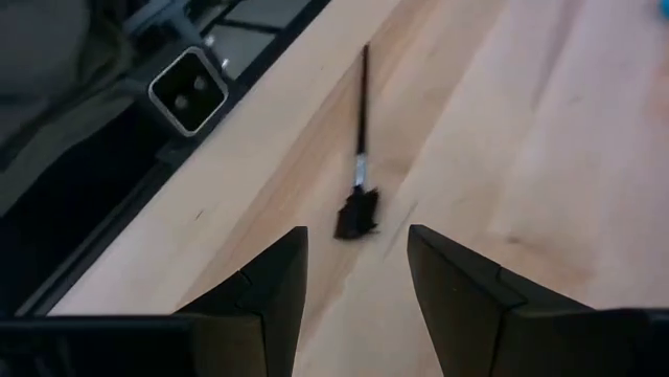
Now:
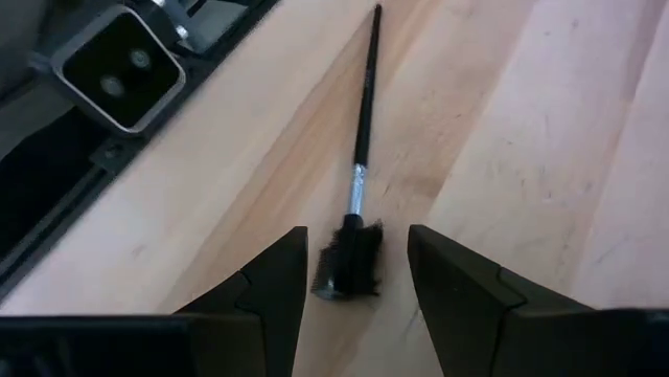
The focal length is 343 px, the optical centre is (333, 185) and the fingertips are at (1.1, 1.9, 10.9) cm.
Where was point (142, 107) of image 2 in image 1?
[201, 117]
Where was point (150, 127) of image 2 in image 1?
[203, 132]
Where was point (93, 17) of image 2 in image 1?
[175, 56]
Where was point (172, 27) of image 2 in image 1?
[218, 62]
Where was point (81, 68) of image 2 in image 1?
[163, 89]
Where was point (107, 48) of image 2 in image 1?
[179, 76]
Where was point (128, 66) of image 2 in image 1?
[192, 88]
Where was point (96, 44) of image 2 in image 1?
[172, 73]
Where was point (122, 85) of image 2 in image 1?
[188, 101]
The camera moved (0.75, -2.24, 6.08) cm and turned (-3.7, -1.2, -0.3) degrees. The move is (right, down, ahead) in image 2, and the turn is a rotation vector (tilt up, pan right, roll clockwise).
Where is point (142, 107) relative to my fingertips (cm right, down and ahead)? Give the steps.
Match in image 1: (201, 117)
Lens distortion: small
Corrected for the turn = (201, 117) rotated by (3.7, 1.2, 0.3) degrees = (208, 94)
Shift in x = 208 - 142 = 66 px
Pixels from centre = 208 - 333 = -125 px
Depth = (focal length * move right - pixels from centre * move ahead) / shift = (343 * 0.75 - (-125) * 6.08) / 66 = (257.25 - (-760)) / 66 = 1017.25 / 66 = 15.4 cm
Right of the camera = (x - centre x) * depth / focal length = (142 - 333) * 15.4 / 343 = -8.6 cm
Down from the camera = (y - centre y) * depth / focal length = (107 - 185) * 15.4 / 343 = -3.5 cm
From the fingertips = (right, down, depth) - fingertips = (-8.6, -3.5, 15.4) - (1.1, 1.9, 10.9) = (-9.7, -5.4, 4.5) cm
Between the fingers? no
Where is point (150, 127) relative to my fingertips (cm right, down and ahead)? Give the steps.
Match in image 1: (203, 132)
Lens distortion: small
Corrected for the turn = (203, 132) rotated by (3.7, 1.2, 0.3) degrees = (210, 109)
Shift in x = 210 - 150 = 60 px
Pixels from centre = 210 - 333 = -123 px
Depth = (focal length * move right - pixels from centre * move ahead) / shift = (343 * 0.75 - (-123) * 6.08) / 60 = (257.25 - (-747.84)) / 60 = 1005.09 / 60 = 16.8 cm
Right of the camera = (x - centre x) * depth / focal length = (150 - 333) * 16.8 / 343 = -9.0 cm
Down from the camera = (y - centre y) * depth / focal length = (127 - 185) * 16.8 / 343 = -2.8 cm
From the fingertips = (right, down, depth) - fingertips = (-9.0, -2.8, 16.8) - (1.1, 1.9, 10.9) = (-10.1, -4.7, 5.9) cm
Between the fingers? no
